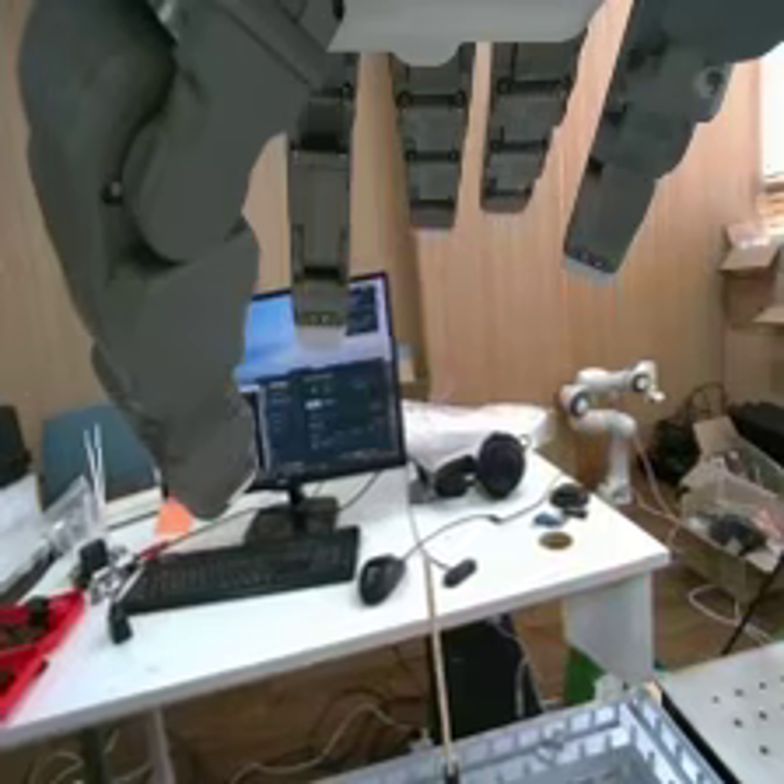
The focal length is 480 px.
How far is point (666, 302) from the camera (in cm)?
285.6
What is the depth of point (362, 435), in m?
1.051
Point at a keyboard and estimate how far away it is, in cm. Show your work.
Position in the image: (302, 561)
Opposite edges: (135, 587), (353, 555)
Size in pixels = sqrt((353 - 135)^2 + (587 - 555)^2) = 220 px
Physical size: about 42.5 cm
Distance = focal length * physical size / size in pixels = 480 * 42.5 / 220 = 92.7 cm
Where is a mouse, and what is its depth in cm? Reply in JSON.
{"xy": [379, 575], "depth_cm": 78.8}
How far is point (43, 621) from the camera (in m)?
0.847
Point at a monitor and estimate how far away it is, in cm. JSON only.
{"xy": [323, 411], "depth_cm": 105.4}
